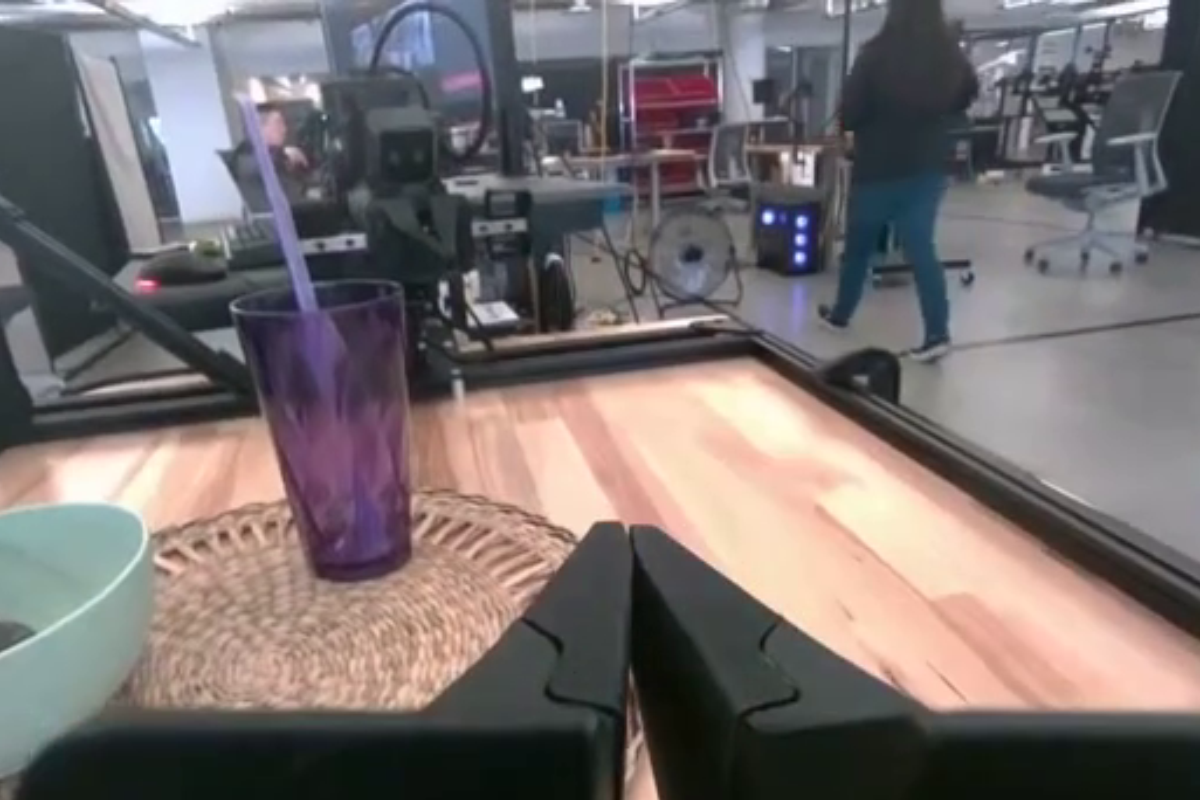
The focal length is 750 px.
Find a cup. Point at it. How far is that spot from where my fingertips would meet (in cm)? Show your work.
Where the fingertips would meet: at (629, 550), depth ≈ 10.9 cm
Cup: at (323, 354), depth ≈ 37.5 cm
Forward = object depth − fingertip depth = 37.5 − 10.9 = 26.6 cm
Right of the fingertips ≈ -12.7 cm
Down from the fingertips ≈ -5.2 cm
Total distance = √(forward² + right² + down²) = √(26.6² + (-12.7)² + (-5.2)²) = 29.9 cm
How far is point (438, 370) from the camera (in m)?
0.746
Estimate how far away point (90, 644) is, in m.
0.290
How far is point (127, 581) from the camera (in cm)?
30.7
